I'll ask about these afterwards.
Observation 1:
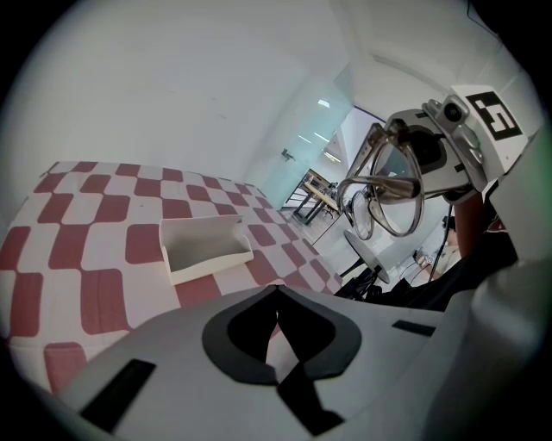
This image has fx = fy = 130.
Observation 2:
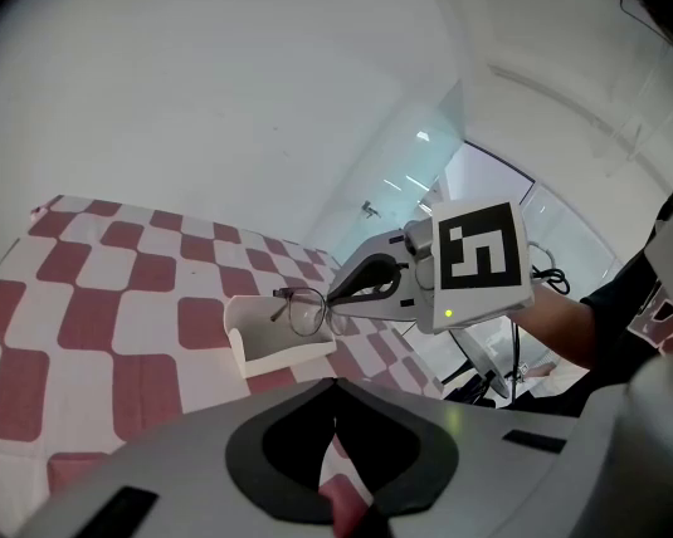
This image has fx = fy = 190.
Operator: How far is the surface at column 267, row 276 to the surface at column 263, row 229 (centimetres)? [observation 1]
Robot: 16.8 centimeters
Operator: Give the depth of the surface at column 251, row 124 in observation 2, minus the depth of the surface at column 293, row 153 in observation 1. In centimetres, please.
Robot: -79.6 centimeters
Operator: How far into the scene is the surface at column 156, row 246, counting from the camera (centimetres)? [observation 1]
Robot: 17.2 centimeters
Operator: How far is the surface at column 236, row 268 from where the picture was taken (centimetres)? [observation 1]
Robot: 24.1 centimeters
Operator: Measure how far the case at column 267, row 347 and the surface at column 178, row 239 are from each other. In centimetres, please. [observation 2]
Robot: 27.0 centimeters
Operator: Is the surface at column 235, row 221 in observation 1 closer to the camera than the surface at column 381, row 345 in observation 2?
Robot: yes
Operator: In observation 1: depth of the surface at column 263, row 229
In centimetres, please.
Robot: 40.5 centimeters
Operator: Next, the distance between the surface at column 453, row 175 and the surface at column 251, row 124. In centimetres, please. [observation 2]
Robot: 291.3 centimeters
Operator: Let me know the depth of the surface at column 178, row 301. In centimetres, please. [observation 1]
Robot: 13.8 centimeters
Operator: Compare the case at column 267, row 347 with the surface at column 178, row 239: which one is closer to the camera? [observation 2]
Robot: the case at column 267, row 347
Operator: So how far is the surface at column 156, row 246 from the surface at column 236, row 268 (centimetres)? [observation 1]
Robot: 15.0 centimeters
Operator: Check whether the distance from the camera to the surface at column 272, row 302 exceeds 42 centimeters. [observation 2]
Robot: no
